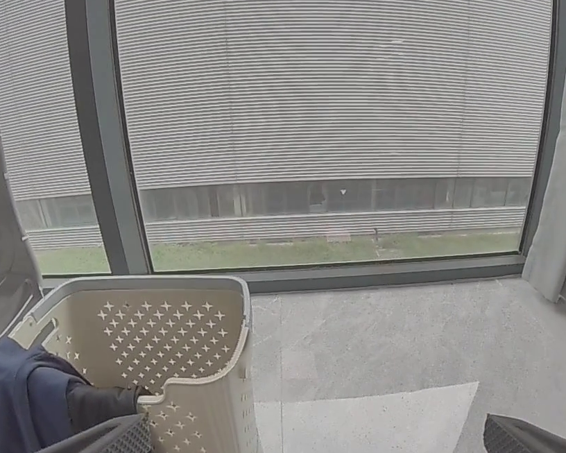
Prompt: Report the depth value at the spot at pixel (542, 227). Roughly is fine.
Response: 997 mm or so.

Prompt: So is the spot at pixel (309, 339) further from the camera than 2000 mm, would you say? True or false?
Response: False

Prompt: For this image, determine the depth of the spot at pixel (358, 9). Roughly is fine.
Response: I'd say 918 mm.

Prompt: Please compute the straight-line distance between the spot at pixel (392, 100) and the spot at pixel (542, 227). Roughly is fine.
Response: Around 635 mm, point to point.

Prompt: Check: the spot at pixel (100, 168) nearer than 400 mm to camera? True or false?
Response: False

